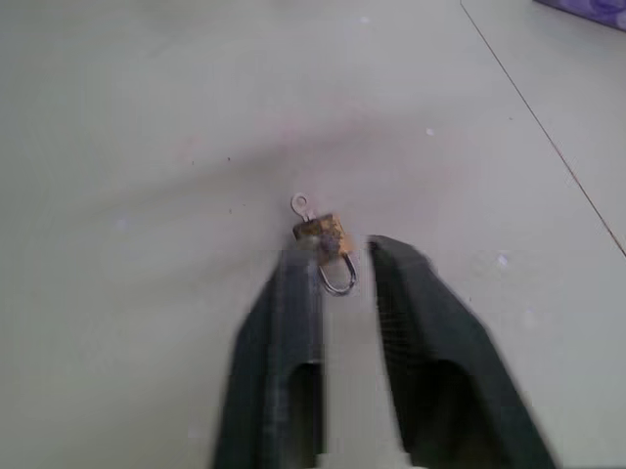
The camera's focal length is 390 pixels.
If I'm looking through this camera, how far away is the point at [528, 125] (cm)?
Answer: 27.2 cm.
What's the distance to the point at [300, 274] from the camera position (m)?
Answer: 0.078 m.
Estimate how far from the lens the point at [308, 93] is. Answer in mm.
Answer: 232 mm.
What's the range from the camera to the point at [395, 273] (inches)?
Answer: 3.0 in.
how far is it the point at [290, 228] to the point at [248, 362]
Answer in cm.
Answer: 13.0 cm.
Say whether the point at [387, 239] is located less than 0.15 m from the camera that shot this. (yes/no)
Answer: Yes.
